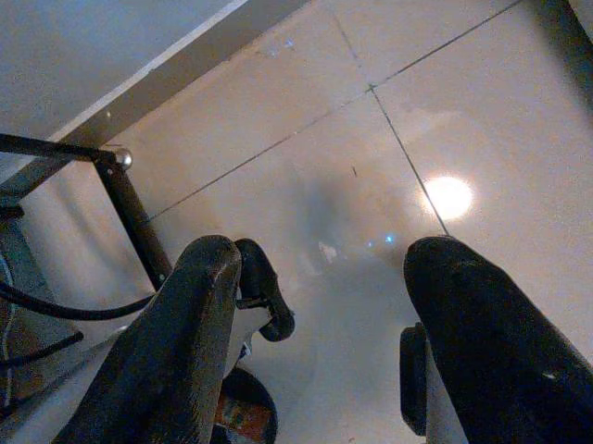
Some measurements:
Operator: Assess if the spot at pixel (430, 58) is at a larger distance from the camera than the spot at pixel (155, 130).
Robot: no
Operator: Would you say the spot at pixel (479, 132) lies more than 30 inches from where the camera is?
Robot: no
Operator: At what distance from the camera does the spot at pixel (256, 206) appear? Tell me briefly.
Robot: I'd say 26.0 inches.
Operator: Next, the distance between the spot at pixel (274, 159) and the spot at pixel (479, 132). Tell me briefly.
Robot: I get 12.9 inches.
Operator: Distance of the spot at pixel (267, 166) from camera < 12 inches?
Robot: no
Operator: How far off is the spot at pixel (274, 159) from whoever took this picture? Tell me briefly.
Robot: Its depth is about 25.3 inches.
